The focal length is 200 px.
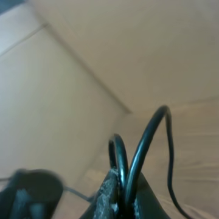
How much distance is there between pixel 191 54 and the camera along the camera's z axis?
22.92 inches

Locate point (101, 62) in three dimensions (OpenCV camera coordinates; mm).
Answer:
(-36, -219, 941)

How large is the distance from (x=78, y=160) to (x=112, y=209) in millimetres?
1023

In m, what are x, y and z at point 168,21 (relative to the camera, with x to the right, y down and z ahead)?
(0.170, -0.252, 0.548)

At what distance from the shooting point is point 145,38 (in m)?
0.654

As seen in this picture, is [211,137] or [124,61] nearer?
[211,137]

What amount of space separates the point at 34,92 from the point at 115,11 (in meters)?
0.570

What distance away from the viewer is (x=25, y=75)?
993 mm

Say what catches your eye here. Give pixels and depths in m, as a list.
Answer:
- cardboard wall (11, 91): 0.962 m

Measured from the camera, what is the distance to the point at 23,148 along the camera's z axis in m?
0.954

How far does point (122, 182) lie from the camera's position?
0.259ft

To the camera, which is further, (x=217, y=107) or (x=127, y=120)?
(x=127, y=120)

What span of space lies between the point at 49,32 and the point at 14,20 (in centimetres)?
15.8

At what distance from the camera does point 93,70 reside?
3.425 ft

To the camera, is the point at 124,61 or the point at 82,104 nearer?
the point at 124,61

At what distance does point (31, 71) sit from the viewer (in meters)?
1.006

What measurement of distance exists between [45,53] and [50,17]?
0.186 meters

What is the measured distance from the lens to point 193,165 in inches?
20.51
